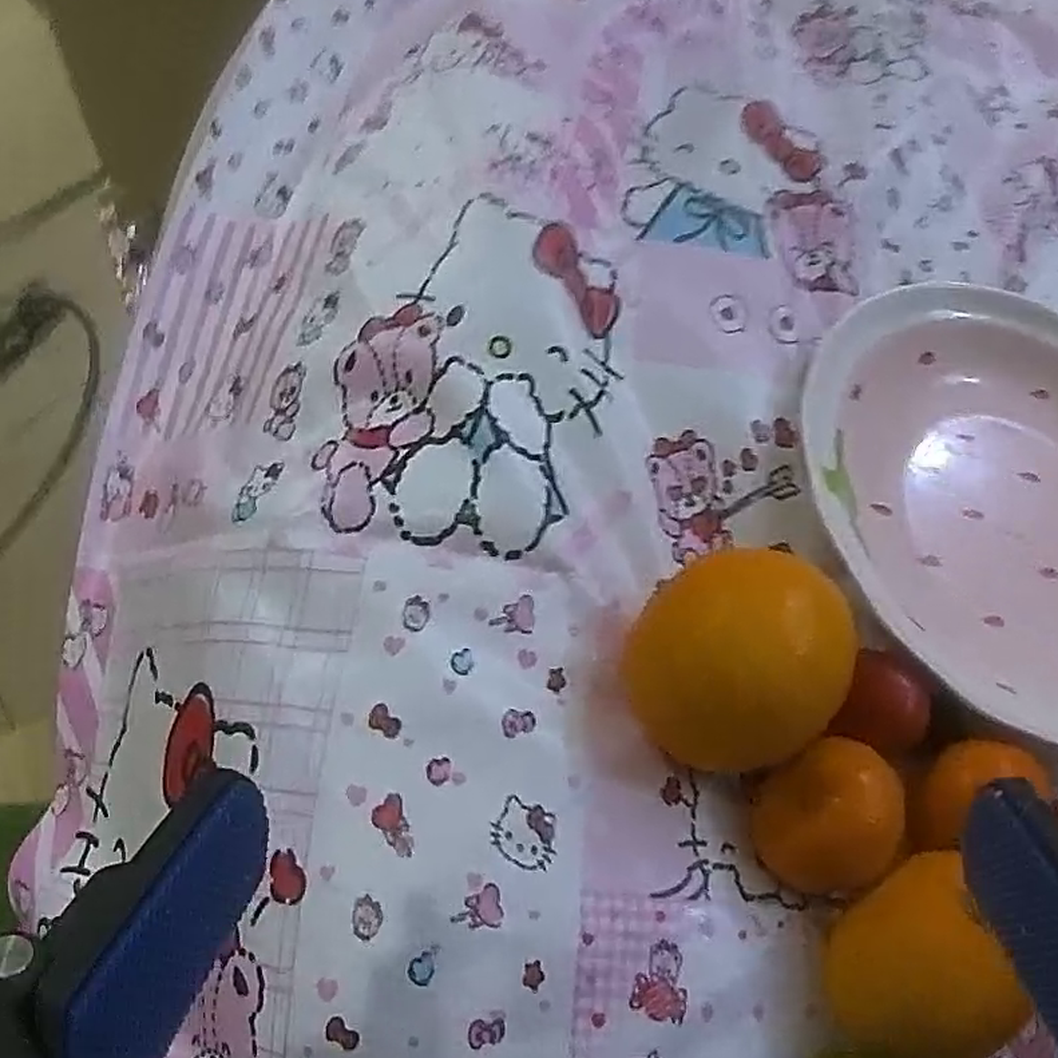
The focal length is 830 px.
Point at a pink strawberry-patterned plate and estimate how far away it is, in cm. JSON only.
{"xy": [1019, 503], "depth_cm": 29.3}
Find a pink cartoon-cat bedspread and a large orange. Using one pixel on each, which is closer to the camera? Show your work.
Pink cartoon-cat bedspread: pixel (543, 177), depth ≈ 29.8 cm
Large orange: pixel (737, 660), depth ≈ 19.8 cm
Compare the depths: 19.8 < 29.8
Closer: large orange
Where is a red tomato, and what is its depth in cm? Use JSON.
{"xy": [886, 709], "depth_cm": 22.2}
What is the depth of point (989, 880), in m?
0.097
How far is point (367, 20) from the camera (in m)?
0.343
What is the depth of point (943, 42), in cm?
44.3
